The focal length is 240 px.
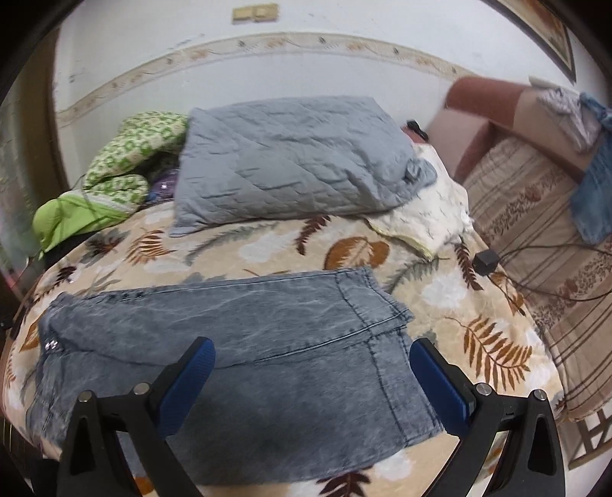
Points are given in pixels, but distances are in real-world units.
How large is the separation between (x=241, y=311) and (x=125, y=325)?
0.594ft

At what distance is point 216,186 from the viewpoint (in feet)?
1.567

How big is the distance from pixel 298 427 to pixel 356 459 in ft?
0.240

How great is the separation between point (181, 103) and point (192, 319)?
89.3cm

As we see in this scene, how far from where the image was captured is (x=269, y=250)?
464 millimetres

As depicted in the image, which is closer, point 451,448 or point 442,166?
point 451,448

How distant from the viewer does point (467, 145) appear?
601 mm

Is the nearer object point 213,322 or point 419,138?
point 213,322

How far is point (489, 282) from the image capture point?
1.218 ft

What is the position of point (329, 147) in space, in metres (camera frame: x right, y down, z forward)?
(0.045, -0.283, 0.491)

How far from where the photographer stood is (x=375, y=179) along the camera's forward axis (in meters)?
0.480

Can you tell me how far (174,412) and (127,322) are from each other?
0.938 ft

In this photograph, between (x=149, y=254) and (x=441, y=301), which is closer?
(x=441, y=301)

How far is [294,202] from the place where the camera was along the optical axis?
0.509 meters

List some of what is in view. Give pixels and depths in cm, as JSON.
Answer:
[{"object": "grey pillow", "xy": [290, 161], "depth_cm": 48.3}, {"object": "jeans", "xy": [237, 344], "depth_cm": 27.9}, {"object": "hems", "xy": [386, 317], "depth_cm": 29.6}, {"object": "leaf-print blanket", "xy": [477, 325], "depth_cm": 31.6}]

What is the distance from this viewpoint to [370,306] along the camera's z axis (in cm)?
33.5

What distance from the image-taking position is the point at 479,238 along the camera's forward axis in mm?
504

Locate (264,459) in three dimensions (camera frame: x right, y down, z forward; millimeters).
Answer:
(-48, 197, 181)
